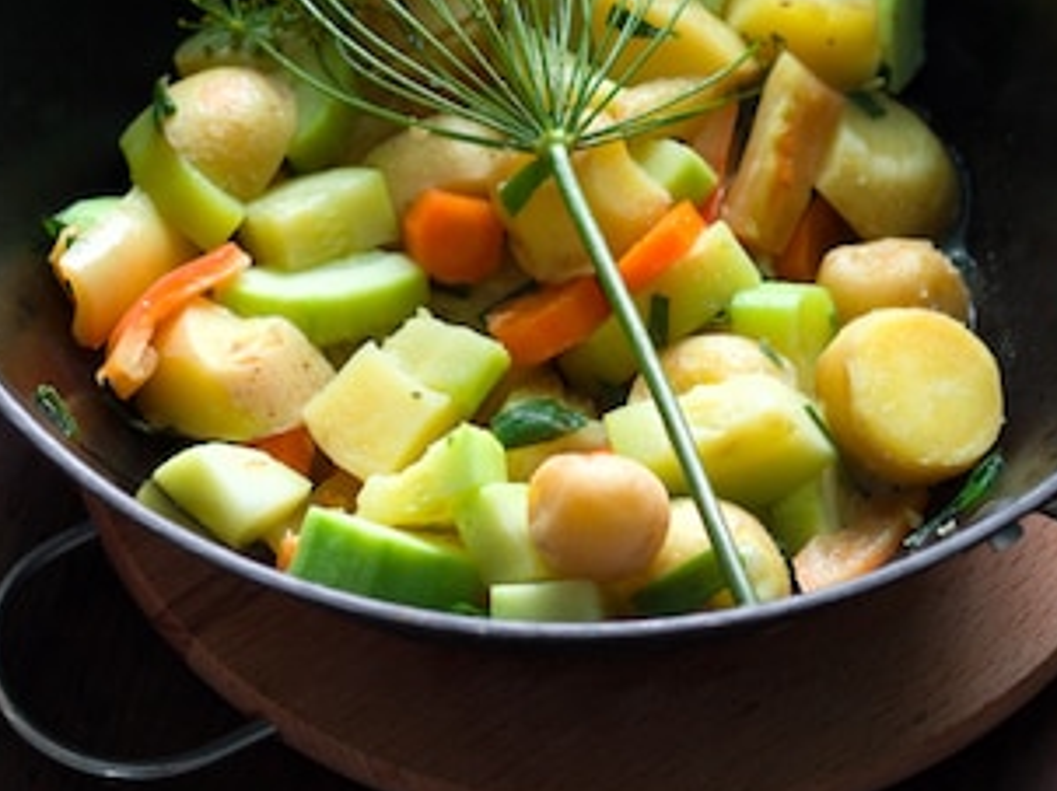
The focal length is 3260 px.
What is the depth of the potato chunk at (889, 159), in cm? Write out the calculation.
Endpoints: (815, 185), (962, 185)
Real span ≈ 2.9 cm
Span in pixels = 962 - 815 = 147 px
Distance = focal length · real span / span in pixels = 3260 · 2.9 / 147 = 64.3 cm
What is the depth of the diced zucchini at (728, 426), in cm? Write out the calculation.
Endpoints: (613, 451), (812, 404)
Real span ≈ 3.7 cm
Span in pixels = √((812 - 613)² + (451 - 404)²) = 204 px
Distance = focal length · real span / span in pixels = 3260 · 3.7 / 204 = 59.1 cm
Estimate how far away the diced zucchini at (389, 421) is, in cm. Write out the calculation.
Endpoints: (417, 377), (332, 465)
Real span ≈ 2.2 cm
Span in pixels = √((417 - 332)² + (465 - 377)²) = 122 px
Distance = focal length · real span / span in pixels = 3260 · 2.2 / 122 = 58.8 cm
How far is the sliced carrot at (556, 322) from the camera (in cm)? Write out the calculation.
Endpoints: (493, 337), (598, 284)
Real span ≈ 2.2 cm
Span in pixels = √((598 - 493)² + (337 - 284)²) = 118 px
Distance = focal length · real span / span in pixels = 3260 · 2.2 / 118 = 60.8 cm
